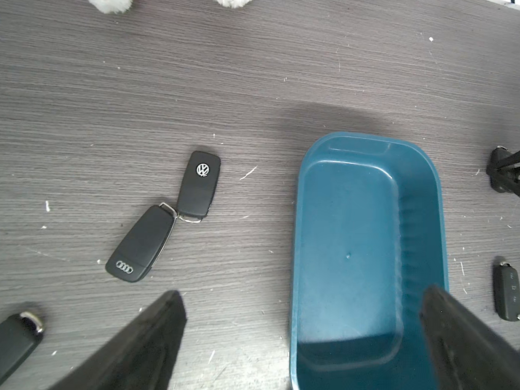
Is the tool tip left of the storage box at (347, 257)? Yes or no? yes
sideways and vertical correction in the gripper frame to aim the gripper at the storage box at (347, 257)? right 5.9 cm; down 14.5 cm
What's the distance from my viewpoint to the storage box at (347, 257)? 30.4 cm
